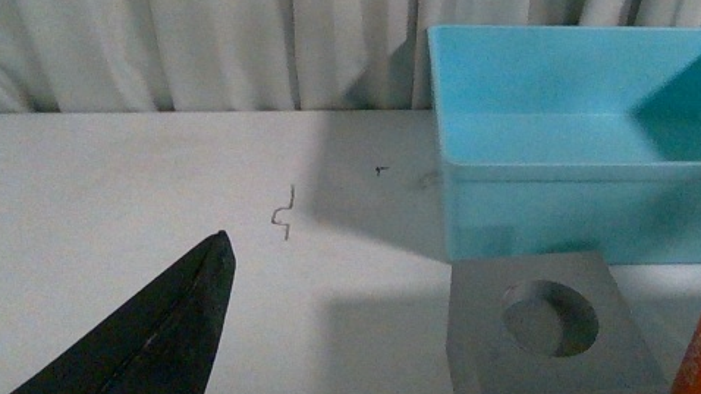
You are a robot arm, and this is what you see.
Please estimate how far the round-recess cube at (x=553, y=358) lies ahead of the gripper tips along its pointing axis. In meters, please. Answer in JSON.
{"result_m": 0.110}
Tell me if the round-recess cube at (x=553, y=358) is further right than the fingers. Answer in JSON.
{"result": true}
